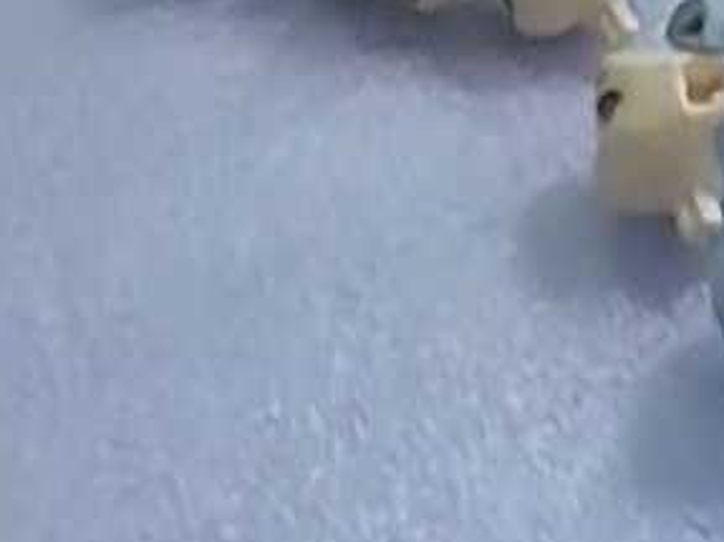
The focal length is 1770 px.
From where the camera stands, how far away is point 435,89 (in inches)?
9.14

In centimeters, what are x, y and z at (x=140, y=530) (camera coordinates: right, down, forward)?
(-2.2, 2.5, 17.6)

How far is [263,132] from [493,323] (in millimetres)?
45

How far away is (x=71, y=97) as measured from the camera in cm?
23.1

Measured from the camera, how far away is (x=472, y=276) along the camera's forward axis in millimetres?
203

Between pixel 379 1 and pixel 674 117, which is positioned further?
pixel 379 1

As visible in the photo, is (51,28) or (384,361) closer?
(384,361)

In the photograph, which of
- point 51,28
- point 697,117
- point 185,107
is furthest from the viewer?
point 51,28

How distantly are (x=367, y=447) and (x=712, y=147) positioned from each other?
2.05 inches

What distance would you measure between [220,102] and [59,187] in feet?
0.083

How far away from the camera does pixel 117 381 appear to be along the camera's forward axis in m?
0.189

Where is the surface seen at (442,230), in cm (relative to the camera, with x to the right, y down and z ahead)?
(0.9, -0.5, 20.7)

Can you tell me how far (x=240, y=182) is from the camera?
213 mm

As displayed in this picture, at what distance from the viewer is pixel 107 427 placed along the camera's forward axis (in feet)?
0.607

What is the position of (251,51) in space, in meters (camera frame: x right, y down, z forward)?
(-0.015, -0.030, 0.241)

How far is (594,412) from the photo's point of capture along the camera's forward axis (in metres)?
0.186

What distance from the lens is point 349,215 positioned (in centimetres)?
20.8

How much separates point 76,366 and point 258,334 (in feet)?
0.065

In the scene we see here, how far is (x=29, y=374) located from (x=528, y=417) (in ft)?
0.175

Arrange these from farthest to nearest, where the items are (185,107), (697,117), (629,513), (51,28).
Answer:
(51,28), (185,107), (697,117), (629,513)

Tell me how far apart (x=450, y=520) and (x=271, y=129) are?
2.66 inches

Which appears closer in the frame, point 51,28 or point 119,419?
point 119,419

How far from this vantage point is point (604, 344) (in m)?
0.194
